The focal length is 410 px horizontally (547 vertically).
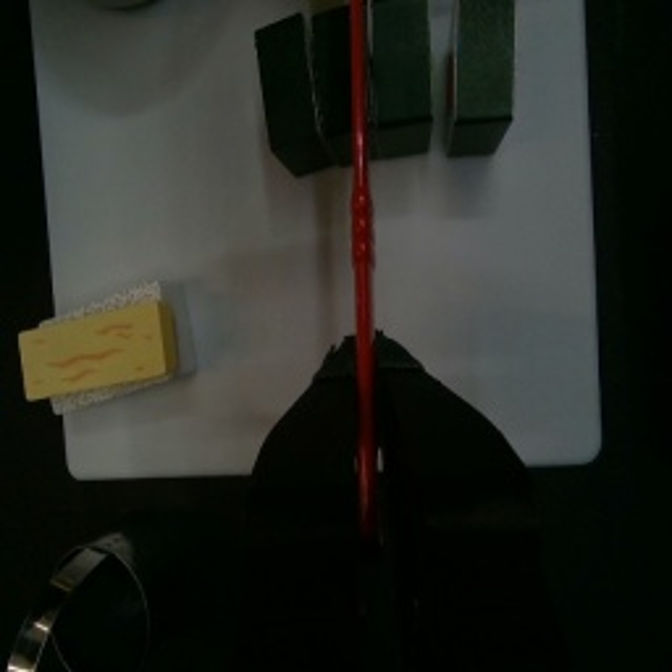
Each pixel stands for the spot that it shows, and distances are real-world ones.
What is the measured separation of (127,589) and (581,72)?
26.7 centimetres

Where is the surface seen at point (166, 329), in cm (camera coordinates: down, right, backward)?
(-0.2, -7.2, -17.6)

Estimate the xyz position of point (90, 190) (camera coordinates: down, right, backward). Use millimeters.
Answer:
(-57, -127, -213)

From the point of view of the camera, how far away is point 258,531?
0.071m

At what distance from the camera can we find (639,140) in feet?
0.548

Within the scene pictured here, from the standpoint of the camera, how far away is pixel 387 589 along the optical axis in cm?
19.0

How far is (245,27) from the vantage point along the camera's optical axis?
0.641 ft

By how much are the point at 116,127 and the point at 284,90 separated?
0.109 metres

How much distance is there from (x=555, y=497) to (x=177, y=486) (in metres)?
0.178

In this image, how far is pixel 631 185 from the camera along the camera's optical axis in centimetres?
16.8

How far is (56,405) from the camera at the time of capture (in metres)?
0.189

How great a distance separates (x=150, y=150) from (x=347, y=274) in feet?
0.365

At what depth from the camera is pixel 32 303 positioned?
0.730ft

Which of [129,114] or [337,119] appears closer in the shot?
[337,119]

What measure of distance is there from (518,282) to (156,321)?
0.154 meters

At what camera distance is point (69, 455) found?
21.8cm

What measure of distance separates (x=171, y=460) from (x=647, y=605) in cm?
22.0

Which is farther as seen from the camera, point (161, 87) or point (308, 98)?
point (161, 87)

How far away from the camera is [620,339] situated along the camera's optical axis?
170mm

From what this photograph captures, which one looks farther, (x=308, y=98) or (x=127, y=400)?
(x=127, y=400)

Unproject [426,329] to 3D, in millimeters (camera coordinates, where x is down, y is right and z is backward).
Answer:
(-2, 41, -184)
